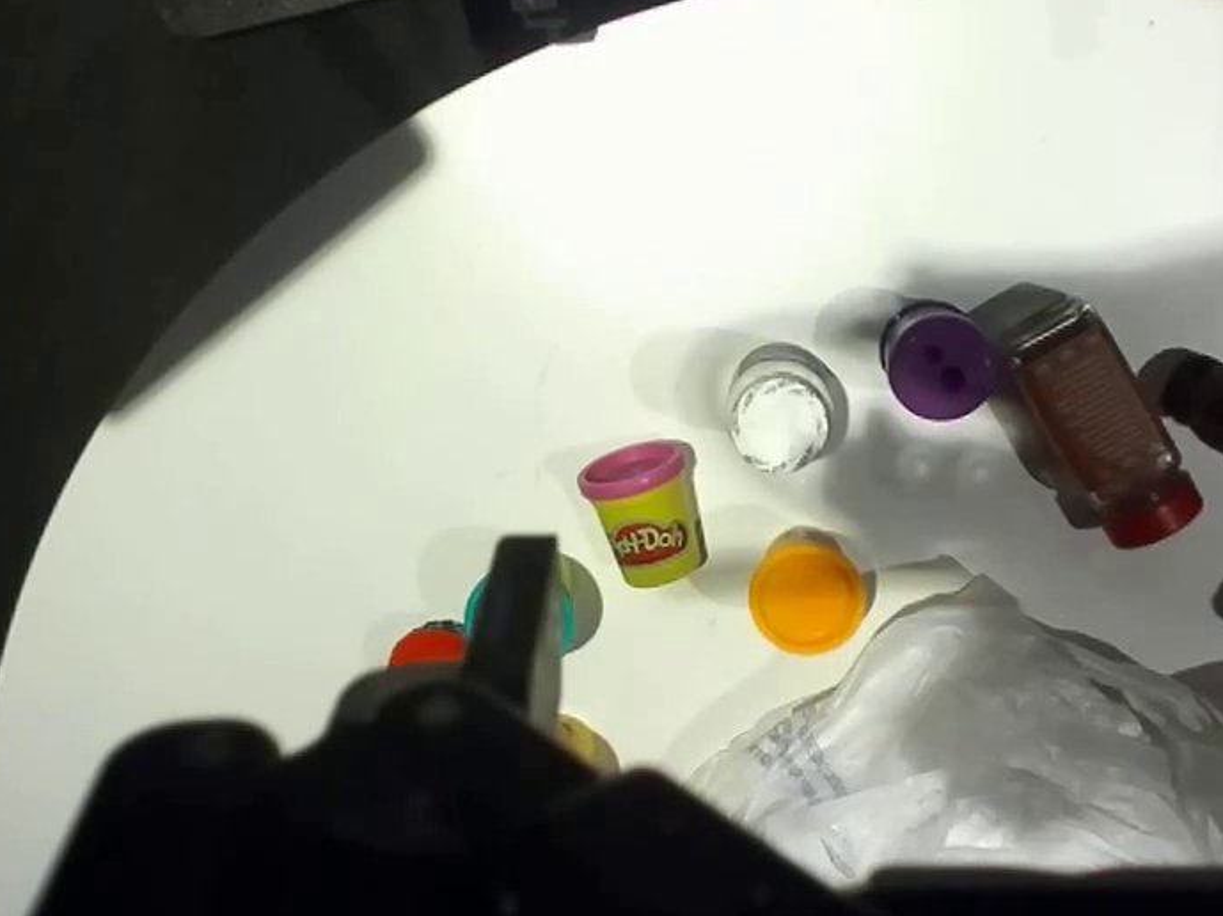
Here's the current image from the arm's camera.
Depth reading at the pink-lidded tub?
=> approximately 58.6cm
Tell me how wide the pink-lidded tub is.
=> approximately 4.6cm
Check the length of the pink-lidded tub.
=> approximately 6.7cm
